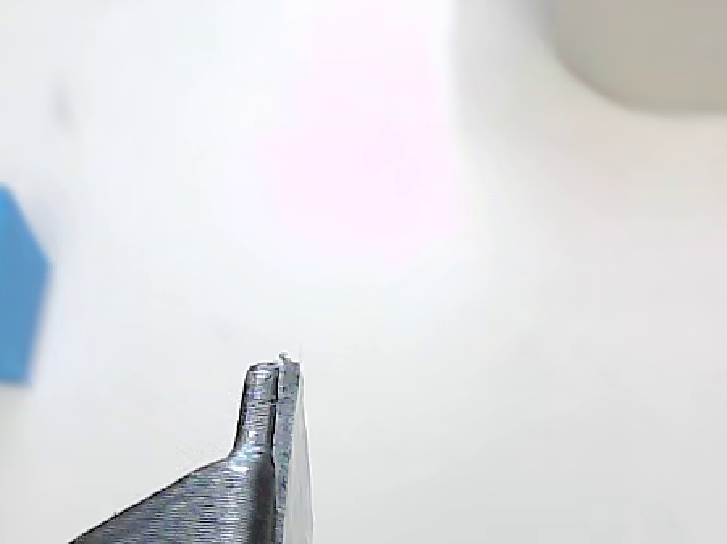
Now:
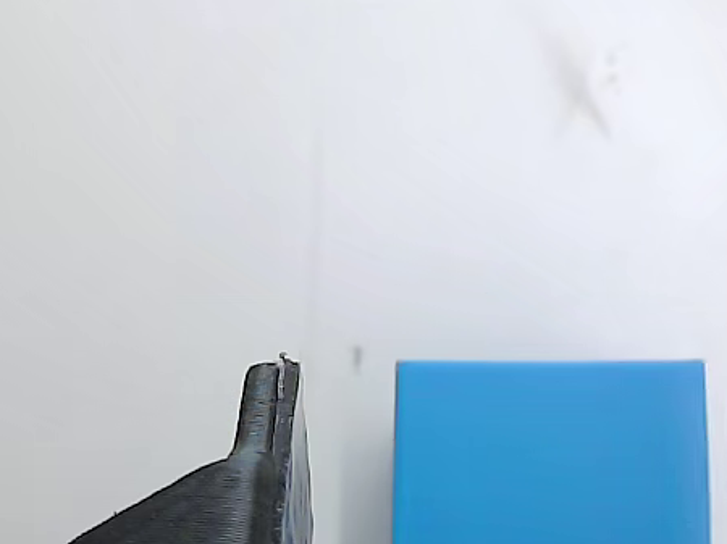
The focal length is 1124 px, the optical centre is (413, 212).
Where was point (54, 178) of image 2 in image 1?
out of view
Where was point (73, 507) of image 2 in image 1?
out of view
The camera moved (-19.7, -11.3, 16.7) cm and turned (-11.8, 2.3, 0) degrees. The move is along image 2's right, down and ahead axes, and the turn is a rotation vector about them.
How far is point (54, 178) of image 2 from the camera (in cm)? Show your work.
In image 1: out of view, so can't triangulate
Depth by eye ≈ 25.4 cm
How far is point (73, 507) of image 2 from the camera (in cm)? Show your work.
In image 1: out of view, so can't triangulate
Depth by eye ≈ 22.4 cm
